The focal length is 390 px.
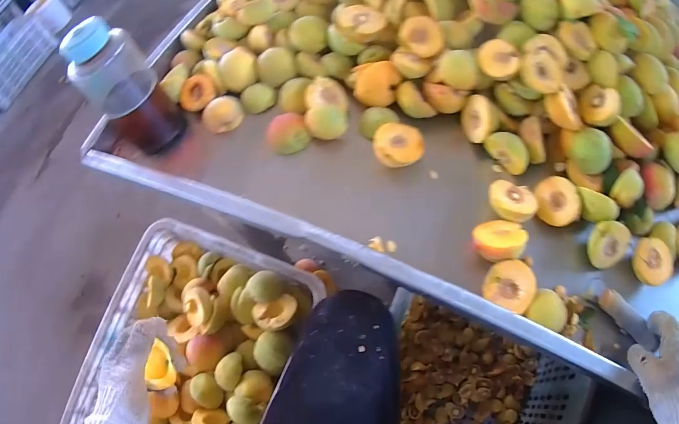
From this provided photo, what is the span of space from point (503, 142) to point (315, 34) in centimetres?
32.6

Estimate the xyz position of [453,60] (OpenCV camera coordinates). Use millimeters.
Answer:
(160, -209, 485)

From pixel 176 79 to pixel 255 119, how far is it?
15.9 cm

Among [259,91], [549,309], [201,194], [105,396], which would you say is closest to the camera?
[105,396]

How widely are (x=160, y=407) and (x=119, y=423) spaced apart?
0.903ft

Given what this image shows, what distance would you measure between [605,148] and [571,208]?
0.341 feet

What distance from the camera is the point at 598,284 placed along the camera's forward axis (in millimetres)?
412

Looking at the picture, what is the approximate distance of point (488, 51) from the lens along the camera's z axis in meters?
0.45

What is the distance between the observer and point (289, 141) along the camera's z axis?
52.9 centimetres

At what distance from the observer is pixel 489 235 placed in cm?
41.5

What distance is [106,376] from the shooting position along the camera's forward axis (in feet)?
1.03

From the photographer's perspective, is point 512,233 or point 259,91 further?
point 259,91

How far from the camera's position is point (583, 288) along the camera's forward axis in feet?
1.35

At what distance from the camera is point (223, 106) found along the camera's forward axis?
561mm

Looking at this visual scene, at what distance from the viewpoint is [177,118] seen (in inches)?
23.09

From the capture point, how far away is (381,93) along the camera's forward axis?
0.53 m

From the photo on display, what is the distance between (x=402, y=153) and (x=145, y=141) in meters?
0.39

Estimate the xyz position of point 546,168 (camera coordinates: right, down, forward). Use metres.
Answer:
(0.292, -0.070, 0.490)

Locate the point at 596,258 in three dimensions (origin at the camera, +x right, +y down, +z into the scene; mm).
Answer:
(325, 42, 406)

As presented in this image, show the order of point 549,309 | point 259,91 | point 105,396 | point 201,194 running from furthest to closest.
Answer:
point 259,91
point 201,194
point 549,309
point 105,396

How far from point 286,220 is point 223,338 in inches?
10.67

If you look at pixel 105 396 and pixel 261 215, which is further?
pixel 261 215
